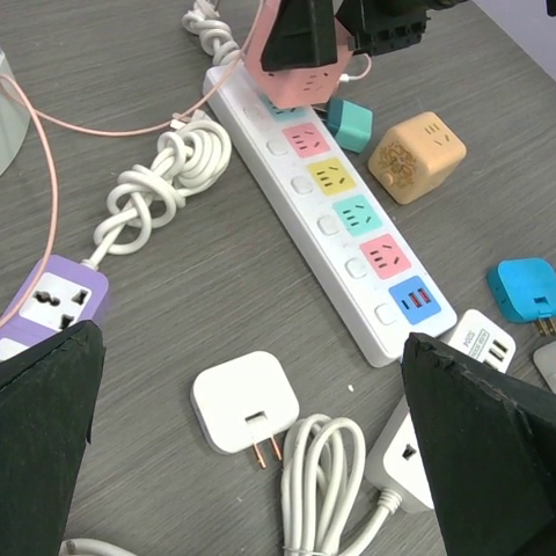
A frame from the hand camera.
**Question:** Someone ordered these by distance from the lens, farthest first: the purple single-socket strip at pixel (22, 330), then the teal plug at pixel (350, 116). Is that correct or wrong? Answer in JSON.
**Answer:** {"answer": "wrong"}

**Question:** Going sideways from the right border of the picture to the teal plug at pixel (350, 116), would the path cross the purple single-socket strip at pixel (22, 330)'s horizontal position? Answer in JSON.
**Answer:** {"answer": "no"}

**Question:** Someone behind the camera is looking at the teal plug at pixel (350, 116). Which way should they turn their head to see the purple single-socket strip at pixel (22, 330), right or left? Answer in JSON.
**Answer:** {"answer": "left"}

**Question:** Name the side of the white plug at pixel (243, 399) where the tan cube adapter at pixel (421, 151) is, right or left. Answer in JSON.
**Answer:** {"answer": "right"}

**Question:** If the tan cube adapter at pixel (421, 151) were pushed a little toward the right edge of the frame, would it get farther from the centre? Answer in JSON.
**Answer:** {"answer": "yes"}

